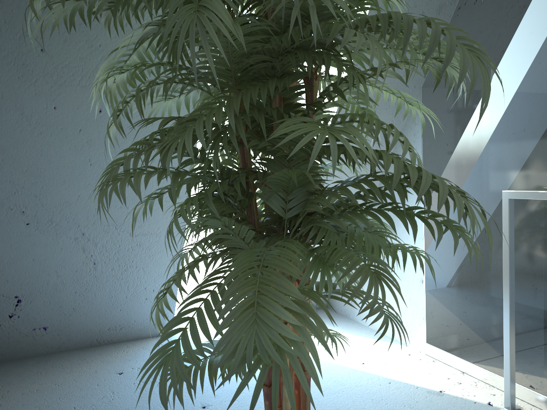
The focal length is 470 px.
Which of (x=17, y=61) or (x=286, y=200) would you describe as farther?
(x=17, y=61)

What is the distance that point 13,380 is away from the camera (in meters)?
2.32

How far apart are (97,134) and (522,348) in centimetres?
193

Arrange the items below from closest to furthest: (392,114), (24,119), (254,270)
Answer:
(254,270), (24,119), (392,114)

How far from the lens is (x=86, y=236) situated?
7.32 ft

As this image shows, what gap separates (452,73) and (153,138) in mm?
728

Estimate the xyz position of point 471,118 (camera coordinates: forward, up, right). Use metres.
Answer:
(2.08, 0.38, 0.87)

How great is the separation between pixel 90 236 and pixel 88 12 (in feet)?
4.88

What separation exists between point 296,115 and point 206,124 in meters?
0.32

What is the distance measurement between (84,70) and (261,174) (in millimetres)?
1067

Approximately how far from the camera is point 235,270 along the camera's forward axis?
0.81 m

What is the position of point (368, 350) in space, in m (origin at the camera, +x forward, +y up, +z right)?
(2.53, -0.78, 0.51)

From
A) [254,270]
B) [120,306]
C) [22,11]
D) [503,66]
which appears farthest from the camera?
[120,306]

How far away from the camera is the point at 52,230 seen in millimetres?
2144

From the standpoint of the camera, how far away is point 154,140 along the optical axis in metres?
1.04

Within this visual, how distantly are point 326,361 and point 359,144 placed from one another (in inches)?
75.7

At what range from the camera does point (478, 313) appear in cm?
211

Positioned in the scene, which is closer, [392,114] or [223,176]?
[223,176]

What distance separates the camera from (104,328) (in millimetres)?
2689

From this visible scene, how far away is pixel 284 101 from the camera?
1112 millimetres

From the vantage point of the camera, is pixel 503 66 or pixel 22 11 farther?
pixel 503 66

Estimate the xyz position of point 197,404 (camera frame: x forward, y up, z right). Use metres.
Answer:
(2.00, -0.84, -0.32)

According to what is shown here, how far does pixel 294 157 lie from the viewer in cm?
106
